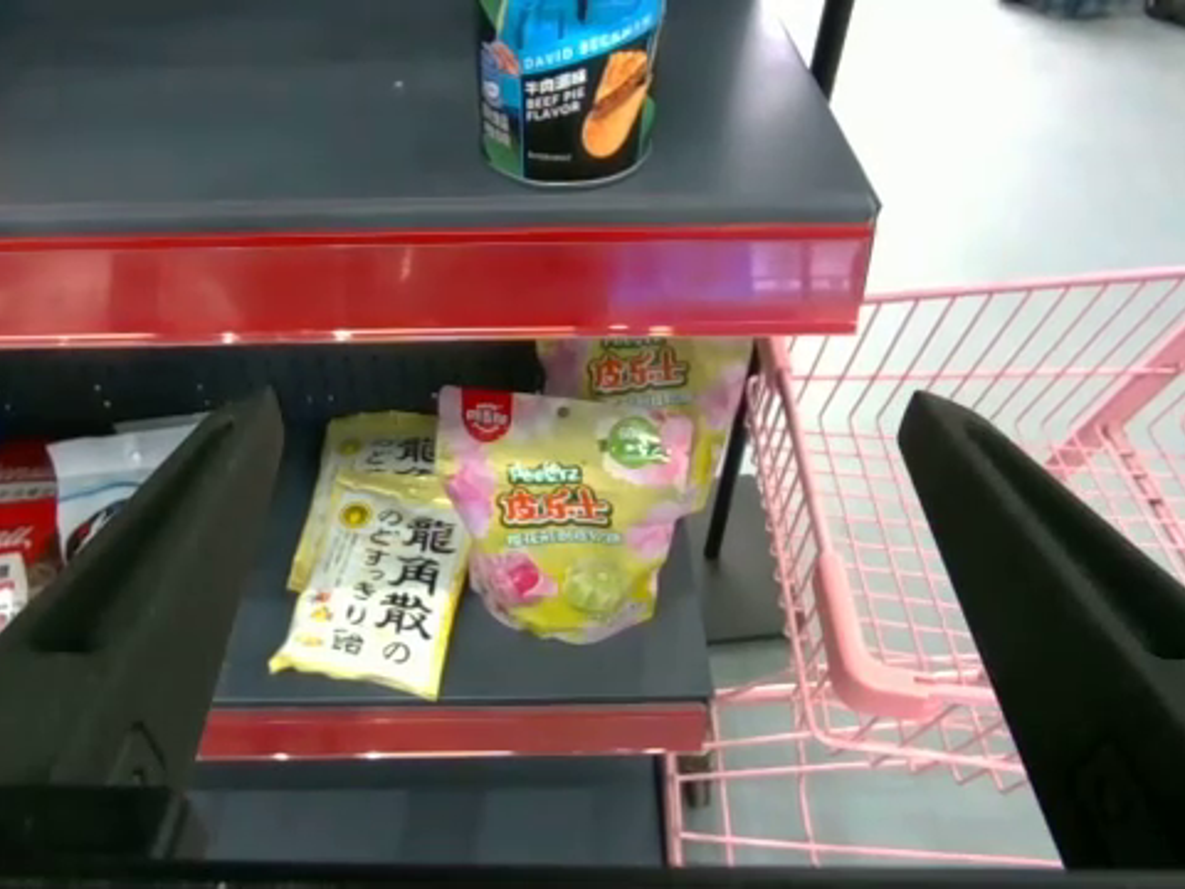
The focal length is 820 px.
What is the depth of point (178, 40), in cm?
42.8
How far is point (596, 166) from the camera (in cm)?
29.9
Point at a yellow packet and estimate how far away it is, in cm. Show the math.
Location: (376, 603)
Edges: (354, 678), (395, 492)
Size in pixels = sqrt((395 - 354)^2 + (678 - 492)^2) = 190 px
Physical size ≈ 16.1 cm
Depth = focal length * physical size / size in pixels = 820 * 16.1 / 190 = 69.5 cm
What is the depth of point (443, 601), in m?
0.65
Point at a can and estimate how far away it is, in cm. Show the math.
Location: (564, 48)
Edges: (480, 92), (652, 92)
Size in pixels = 652 - 480 = 172 px
Physical size ≈ 6.1 cm
Depth = focal length * physical size / size in pixels = 820 * 6.1 / 172 = 29.1 cm
